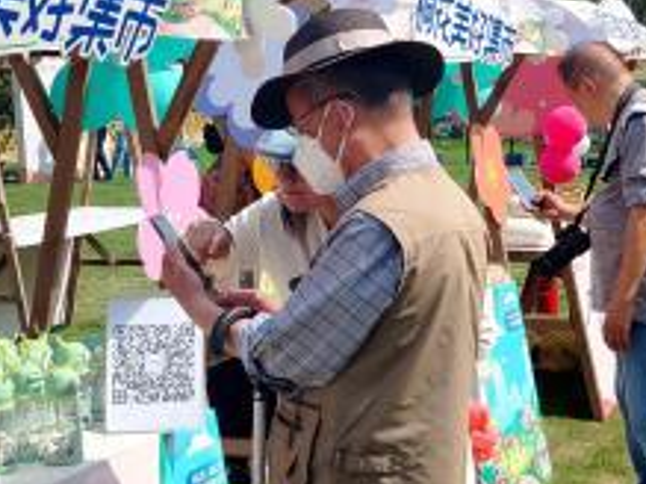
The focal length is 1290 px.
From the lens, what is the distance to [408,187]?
2.37 metres

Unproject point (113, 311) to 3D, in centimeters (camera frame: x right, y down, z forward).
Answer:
(-54, 17, 329)

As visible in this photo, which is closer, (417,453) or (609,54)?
(417,453)

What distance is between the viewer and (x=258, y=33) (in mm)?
4152

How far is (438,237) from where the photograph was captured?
2339mm

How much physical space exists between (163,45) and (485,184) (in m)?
1.81

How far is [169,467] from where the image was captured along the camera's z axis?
3406mm

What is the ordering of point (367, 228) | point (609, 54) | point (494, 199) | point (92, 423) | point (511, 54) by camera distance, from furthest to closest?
point (511, 54) → point (494, 199) → point (609, 54) → point (92, 423) → point (367, 228)

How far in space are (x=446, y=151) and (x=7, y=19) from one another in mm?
20153

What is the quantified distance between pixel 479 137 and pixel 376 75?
2963 mm

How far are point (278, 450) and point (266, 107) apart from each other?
755 mm

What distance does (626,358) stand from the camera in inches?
174

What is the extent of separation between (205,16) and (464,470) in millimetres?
1898

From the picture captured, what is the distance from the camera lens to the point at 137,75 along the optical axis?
4.06 meters

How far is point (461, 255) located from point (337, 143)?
0.31 metres

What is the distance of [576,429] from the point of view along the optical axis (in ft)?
20.9

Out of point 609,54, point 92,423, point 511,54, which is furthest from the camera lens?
point 511,54

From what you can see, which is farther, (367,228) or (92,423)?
(92,423)

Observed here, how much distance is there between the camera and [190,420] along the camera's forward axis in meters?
3.32

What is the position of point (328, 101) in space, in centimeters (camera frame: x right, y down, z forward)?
(1, -27, 243)

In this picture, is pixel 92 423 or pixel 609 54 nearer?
pixel 92 423

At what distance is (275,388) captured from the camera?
94.7 inches

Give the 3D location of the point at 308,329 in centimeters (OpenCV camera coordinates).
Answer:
(-3, 15, 229)
